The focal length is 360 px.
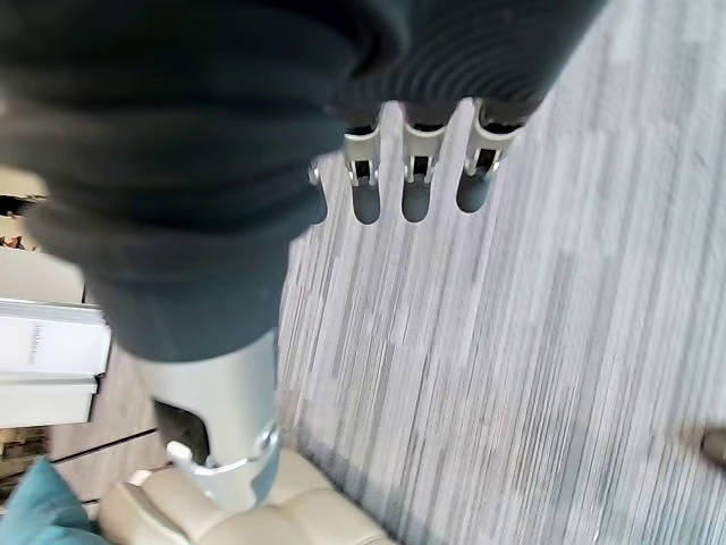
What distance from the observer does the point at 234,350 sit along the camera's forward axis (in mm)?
67

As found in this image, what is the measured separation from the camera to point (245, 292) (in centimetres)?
6.2

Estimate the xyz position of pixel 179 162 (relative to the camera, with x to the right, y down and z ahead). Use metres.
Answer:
(-0.022, -0.016, 0.046)

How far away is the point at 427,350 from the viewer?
798mm

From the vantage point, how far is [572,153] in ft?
2.097

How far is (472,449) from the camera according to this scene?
69.8 centimetres

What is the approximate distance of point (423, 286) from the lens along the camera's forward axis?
0.826m

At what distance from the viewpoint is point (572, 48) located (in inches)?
2.67

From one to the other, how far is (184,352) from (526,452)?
0.712 m

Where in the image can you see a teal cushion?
(34,504)

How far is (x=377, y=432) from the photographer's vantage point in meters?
0.865

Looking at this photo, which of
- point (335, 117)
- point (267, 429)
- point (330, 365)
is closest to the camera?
point (335, 117)

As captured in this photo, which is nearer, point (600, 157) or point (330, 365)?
point (600, 157)

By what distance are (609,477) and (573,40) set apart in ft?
2.210

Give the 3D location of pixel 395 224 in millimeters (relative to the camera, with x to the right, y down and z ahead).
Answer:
(121, -170, 916)

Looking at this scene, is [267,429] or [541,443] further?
[541,443]

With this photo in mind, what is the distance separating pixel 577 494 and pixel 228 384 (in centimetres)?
69.6
